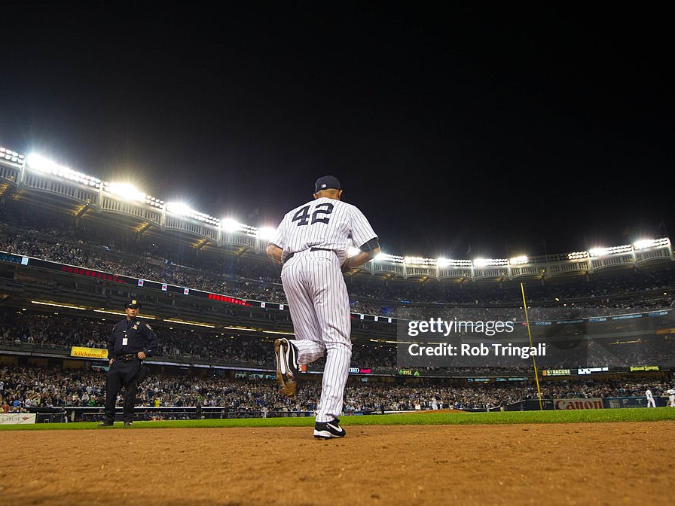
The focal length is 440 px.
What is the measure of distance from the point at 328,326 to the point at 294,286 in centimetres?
44

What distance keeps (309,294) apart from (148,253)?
29774 mm

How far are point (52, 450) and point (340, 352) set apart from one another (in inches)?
75.2

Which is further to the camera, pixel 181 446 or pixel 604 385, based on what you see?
pixel 604 385

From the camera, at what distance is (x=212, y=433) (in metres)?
4.12

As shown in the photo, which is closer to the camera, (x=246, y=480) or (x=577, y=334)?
(x=246, y=480)

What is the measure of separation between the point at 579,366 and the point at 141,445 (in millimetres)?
40752

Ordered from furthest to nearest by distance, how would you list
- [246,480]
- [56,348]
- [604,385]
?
[604,385] > [56,348] > [246,480]

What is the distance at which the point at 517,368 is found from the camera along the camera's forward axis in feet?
124

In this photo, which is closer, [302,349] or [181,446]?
[181,446]

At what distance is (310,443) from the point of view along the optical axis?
2692mm

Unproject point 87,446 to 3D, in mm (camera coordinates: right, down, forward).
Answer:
(-1616, 1251, 2792)

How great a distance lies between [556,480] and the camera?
1.50 metres

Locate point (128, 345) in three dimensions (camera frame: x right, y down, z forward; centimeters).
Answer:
(-294, 130, 608)

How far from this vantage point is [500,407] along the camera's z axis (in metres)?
26.1

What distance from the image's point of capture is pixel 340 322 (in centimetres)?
336

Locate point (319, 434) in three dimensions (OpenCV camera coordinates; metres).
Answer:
(-0.12, 1.24, 3.01)

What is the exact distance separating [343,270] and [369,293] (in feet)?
123

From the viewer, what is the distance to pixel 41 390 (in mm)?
18757

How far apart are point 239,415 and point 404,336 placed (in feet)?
65.9

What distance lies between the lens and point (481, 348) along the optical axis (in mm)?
38506

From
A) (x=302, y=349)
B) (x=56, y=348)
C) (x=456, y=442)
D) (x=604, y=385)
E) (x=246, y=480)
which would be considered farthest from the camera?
(x=604, y=385)

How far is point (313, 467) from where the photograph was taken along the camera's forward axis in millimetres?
1825
